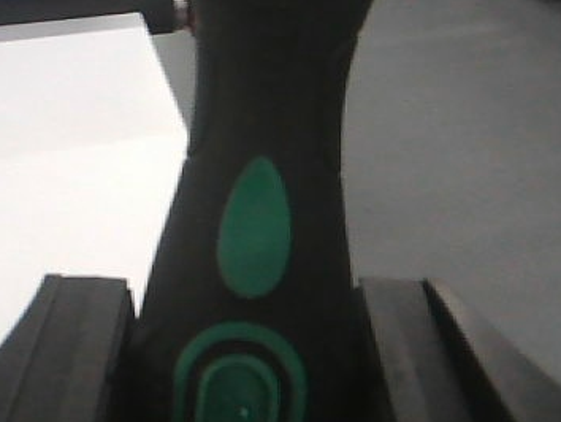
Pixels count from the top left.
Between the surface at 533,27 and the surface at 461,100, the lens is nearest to the surface at 461,100.
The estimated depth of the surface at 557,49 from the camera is 2.85 meters.
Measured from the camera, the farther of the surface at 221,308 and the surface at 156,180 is the surface at 156,180.
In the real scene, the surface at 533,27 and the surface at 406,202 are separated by 1.33 meters, point to point.
